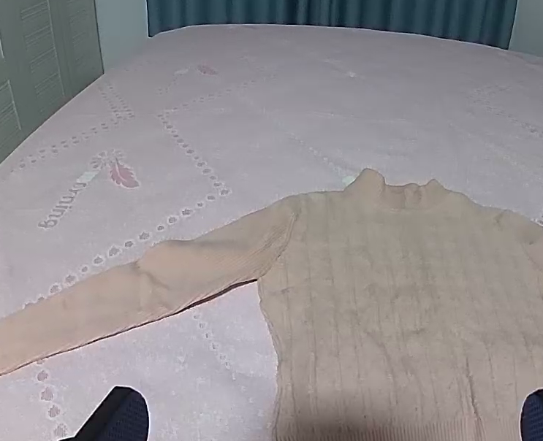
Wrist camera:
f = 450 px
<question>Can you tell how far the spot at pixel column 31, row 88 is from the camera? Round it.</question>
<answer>around 182 centimetres</answer>
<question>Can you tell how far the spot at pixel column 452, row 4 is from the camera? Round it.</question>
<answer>around 193 centimetres</answer>
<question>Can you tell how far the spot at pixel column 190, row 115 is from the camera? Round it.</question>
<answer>around 92 centimetres</answer>
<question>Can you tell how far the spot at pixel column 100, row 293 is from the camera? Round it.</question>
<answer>around 51 centimetres</answer>
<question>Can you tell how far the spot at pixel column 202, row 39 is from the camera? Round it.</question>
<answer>around 146 centimetres</answer>
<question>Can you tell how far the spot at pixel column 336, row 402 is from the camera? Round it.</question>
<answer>around 38 centimetres</answer>
